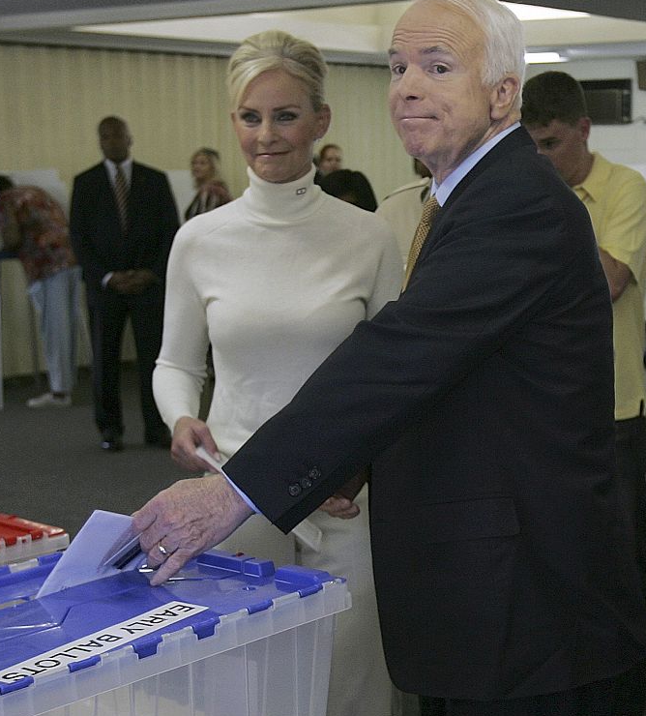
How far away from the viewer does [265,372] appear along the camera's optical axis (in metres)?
2.23

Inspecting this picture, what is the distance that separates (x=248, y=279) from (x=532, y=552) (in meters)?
0.92

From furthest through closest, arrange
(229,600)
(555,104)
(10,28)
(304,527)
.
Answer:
1. (10,28)
2. (555,104)
3. (304,527)
4. (229,600)

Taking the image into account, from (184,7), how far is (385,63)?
8836 millimetres

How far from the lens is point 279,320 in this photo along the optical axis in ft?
7.22

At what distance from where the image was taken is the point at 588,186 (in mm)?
3330

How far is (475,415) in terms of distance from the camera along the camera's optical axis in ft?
4.89

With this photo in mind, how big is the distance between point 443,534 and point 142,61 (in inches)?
355

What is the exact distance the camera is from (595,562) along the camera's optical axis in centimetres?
157

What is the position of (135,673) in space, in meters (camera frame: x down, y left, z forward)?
(0.33, 0.19, 1.26)

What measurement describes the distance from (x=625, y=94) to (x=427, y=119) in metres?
10.7

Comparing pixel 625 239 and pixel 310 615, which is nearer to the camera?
pixel 310 615

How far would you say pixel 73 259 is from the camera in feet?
27.8

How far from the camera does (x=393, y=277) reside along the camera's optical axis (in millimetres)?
2312

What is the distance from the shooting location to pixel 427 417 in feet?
5.01

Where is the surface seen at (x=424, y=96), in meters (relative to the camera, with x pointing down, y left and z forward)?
(-0.33, -0.13, 1.55)

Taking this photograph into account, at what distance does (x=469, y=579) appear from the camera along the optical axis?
152cm

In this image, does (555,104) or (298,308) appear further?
(555,104)

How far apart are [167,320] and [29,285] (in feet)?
20.9

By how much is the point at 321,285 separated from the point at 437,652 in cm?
86

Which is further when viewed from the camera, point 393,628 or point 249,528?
point 249,528

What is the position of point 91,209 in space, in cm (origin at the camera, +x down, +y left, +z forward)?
(-87, 136, 715)

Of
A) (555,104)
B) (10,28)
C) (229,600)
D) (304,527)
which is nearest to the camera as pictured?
(229,600)
